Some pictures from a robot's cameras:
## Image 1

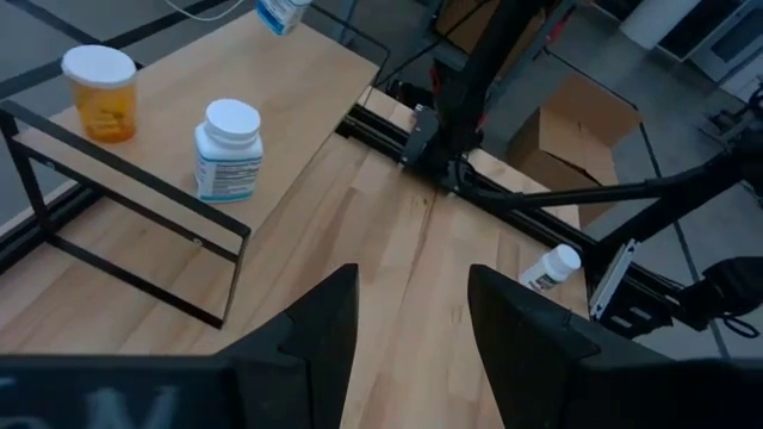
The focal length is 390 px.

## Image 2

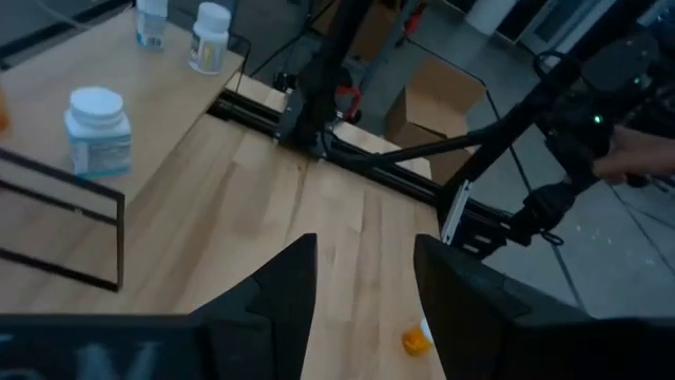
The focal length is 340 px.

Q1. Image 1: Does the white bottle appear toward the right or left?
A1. Left.

